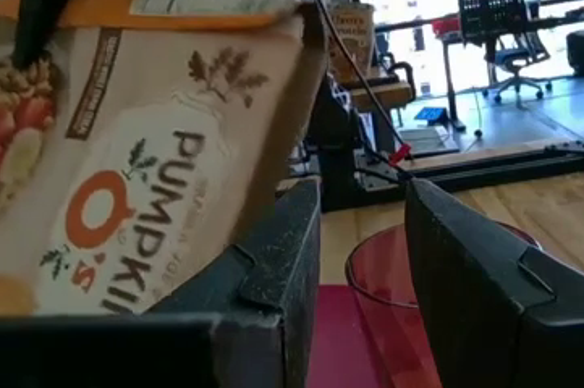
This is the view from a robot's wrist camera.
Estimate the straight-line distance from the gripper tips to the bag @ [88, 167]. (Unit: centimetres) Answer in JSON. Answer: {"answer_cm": 19.9}
